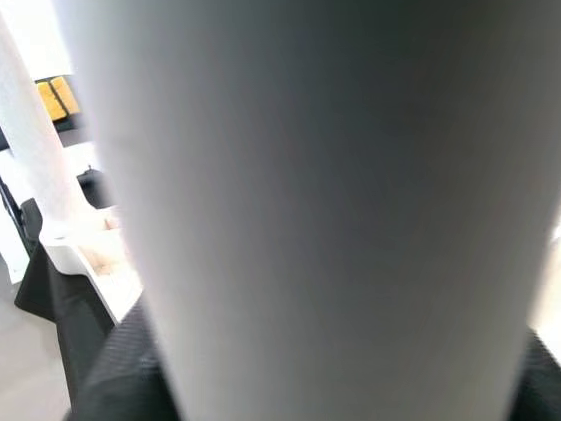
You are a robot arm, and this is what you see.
Where along the depth axis is the spot at (x=357, y=127), counting from the camera in cm? Number only.
Answer:
5.0
Range to the spot at (x=216, y=291) in cm? Number only.
Answer:
6.0
How far is it from the spot at (x=163, y=87) over to the spot at (x=171, y=291) in cm? Number only.
Answer:
3.1
In this picture, how far from the camera is the spot at (x=163, y=87) in cm? Number only.
Answer:
5.3
What is the distance between the camera and the spot at (x=529, y=293) in cm? Number only.
Answer:
6.1
How far does the camera sit from the spot at (x=101, y=65) in cm? Number only.
Answer:
5.4
Estimate the camera's range to the spot at (x=171, y=291). [cm] Number only.
Answer:
6.4
Give the 3D distance separating the spot at (x=529, y=293) and the spot at (x=359, y=398). [cm] Number only.
Answer:
3.1
